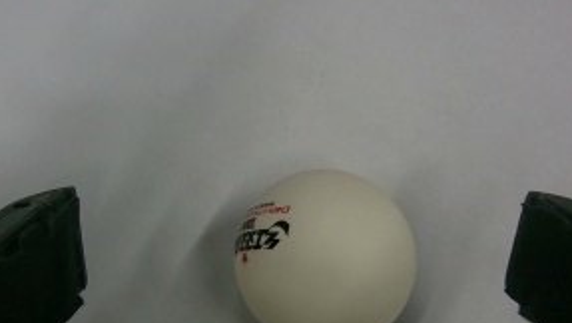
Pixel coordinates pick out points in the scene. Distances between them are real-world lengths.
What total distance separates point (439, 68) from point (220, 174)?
8.0 centimetres

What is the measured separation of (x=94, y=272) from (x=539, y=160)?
0.14 m

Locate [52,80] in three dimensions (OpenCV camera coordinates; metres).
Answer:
(-0.069, -0.024, 0.125)

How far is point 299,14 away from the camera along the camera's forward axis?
14.5 cm

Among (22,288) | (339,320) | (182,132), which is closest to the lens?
(22,288)

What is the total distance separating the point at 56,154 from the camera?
118 mm

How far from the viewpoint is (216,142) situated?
4.98 inches

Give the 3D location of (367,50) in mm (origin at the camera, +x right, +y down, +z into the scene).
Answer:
(26, -35, 144)

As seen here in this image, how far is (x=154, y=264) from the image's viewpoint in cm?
11.3

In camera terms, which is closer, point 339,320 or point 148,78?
point 339,320

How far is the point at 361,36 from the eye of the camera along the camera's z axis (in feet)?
0.48

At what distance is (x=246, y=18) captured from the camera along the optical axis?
0.14 m

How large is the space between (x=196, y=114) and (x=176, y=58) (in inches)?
0.77

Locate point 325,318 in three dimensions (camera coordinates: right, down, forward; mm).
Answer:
(8, 31, 85)

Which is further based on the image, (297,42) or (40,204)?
(297,42)

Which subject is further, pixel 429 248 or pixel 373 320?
pixel 429 248

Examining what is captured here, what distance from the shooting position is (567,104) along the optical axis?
0.492 feet

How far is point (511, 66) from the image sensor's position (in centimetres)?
15.1

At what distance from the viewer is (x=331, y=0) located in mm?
148

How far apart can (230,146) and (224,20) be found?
4.2 centimetres

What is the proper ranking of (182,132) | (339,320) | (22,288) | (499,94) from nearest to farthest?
1. (22,288)
2. (339,320)
3. (182,132)
4. (499,94)

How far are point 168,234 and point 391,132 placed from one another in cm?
7.3

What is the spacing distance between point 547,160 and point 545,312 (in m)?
0.08
